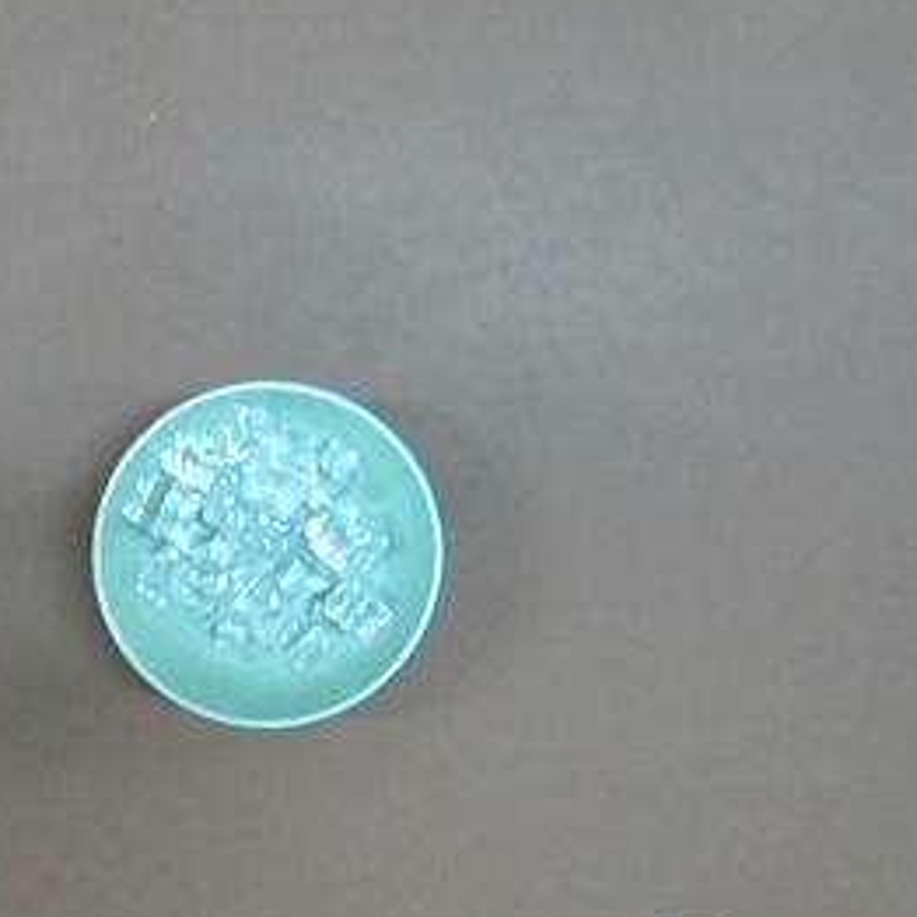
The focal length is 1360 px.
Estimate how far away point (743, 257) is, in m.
0.575
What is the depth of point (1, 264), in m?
0.558
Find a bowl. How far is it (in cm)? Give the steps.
Location: (173, 652)
Edges: (92, 554), (442, 554)
Apparent size = 442 − 92 = 350 px
Actual size ≈ 13.8 cm
Depth = focal length × actual size / apparent size = 1360 × 13.8 / 350 = 53.6 cm
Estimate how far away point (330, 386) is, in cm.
57.0
